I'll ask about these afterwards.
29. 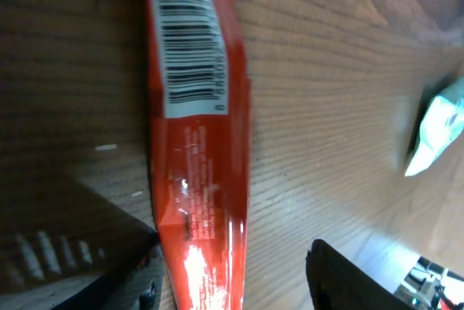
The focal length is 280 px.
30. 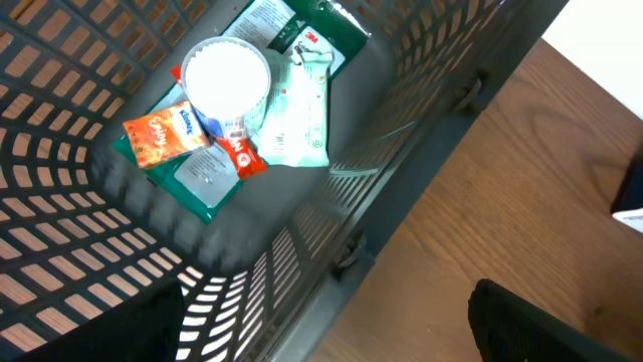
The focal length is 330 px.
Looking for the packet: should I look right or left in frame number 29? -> right
